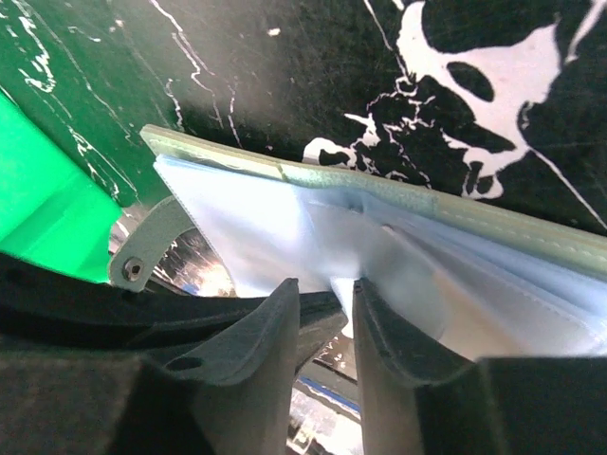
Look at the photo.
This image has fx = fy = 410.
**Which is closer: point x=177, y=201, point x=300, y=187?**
Point x=300, y=187.

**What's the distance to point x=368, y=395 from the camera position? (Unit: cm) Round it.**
9 centimetres.

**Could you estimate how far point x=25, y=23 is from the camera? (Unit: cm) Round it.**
15 centimetres.

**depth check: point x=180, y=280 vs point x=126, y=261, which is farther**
Point x=180, y=280.

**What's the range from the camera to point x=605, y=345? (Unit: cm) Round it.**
9 centimetres.

